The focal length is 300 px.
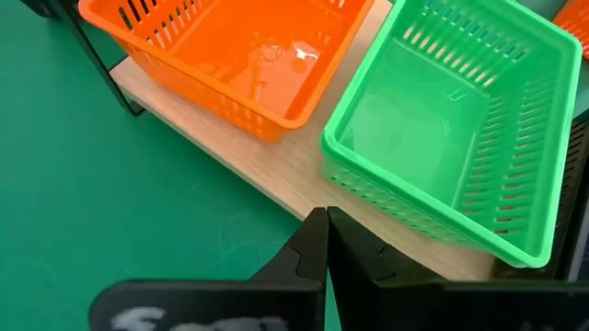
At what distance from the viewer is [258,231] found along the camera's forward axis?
21.1 cm

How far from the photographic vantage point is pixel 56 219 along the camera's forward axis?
18.9 cm

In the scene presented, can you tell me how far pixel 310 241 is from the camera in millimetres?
76

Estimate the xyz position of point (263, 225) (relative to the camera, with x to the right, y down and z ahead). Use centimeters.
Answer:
(-2.2, 4.1, 21.3)

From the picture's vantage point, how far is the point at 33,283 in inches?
6.96

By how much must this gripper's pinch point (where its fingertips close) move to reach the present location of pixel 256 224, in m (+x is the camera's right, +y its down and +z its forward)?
(-0.038, 0.021, 0.103)

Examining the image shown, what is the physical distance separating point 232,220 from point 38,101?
0.16 m

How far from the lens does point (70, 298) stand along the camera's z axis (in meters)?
0.18

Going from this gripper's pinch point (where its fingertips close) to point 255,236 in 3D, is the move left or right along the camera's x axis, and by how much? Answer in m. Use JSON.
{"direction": "left", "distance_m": 0.038}

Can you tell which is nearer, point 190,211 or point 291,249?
point 291,249

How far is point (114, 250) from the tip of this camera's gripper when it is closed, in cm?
15.4

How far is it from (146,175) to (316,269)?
0.18 metres

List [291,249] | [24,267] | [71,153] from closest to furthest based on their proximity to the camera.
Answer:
[291,249] → [24,267] → [71,153]

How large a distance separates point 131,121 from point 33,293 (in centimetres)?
12.1

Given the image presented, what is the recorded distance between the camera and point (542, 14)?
354mm

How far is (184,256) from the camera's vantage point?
19.7 centimetres

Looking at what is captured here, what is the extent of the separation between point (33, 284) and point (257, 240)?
13.4cm

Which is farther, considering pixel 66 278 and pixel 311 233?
pixel 66 278

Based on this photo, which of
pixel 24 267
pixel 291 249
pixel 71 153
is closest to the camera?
pixel 291 249

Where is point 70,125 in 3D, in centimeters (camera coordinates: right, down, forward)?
(-15.7, -3.0, 20.8)

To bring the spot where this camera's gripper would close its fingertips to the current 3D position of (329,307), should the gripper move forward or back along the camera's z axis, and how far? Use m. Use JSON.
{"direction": "forward", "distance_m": 0.095}

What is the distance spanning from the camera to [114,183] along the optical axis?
7.97 inches

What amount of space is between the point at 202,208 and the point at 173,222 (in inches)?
0.82

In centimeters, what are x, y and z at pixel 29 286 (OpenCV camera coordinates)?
(-15.7, 7.0, 17.6)

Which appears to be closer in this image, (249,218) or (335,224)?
(335,224)

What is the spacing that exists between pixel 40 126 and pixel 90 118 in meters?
0.03

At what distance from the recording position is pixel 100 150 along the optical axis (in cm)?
20.7
